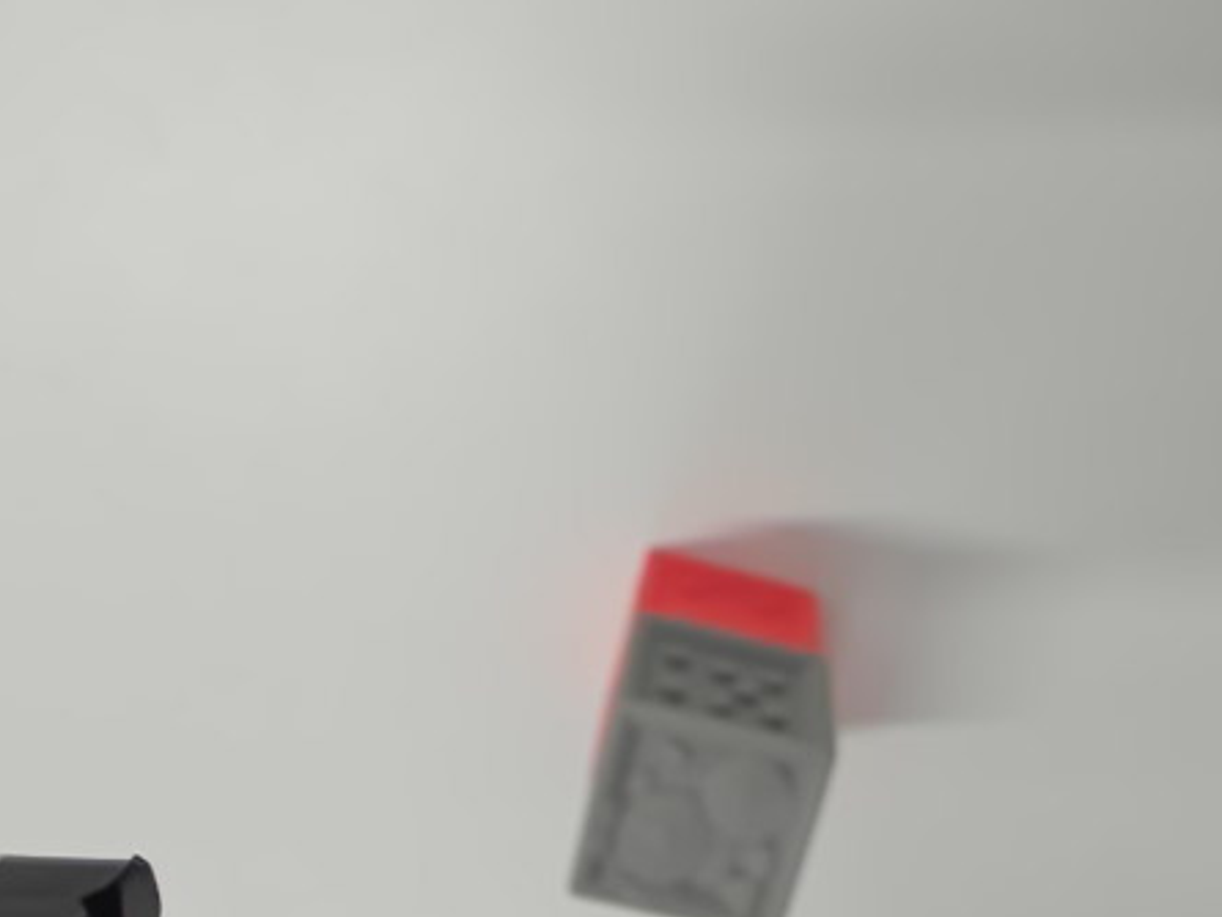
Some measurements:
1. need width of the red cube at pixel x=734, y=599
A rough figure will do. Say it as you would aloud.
Five centimetres.
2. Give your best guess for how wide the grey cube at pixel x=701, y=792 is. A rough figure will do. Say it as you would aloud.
Five centimetres.
